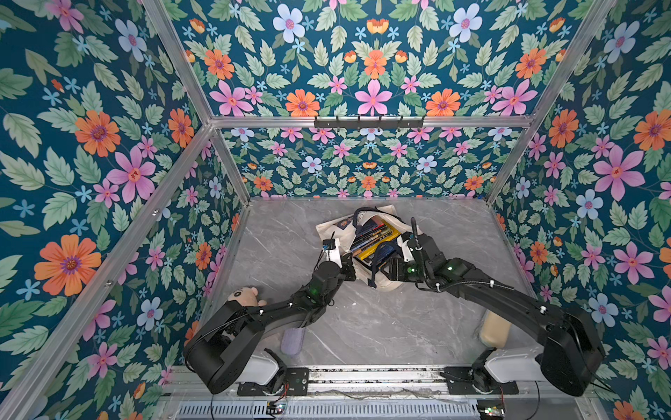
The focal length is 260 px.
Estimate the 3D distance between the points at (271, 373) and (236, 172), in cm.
83.1
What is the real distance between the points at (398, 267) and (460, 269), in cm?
18.0
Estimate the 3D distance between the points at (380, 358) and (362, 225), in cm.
42.1
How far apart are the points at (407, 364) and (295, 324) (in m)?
0.407
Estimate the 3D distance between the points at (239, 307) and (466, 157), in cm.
102.5
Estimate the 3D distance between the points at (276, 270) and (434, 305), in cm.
60.2
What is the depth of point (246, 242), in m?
1.085
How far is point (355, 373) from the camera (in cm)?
77.9
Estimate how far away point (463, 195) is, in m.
1.263
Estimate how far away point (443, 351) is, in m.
0.810
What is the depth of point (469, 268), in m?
0.585
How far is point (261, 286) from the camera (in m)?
0.951
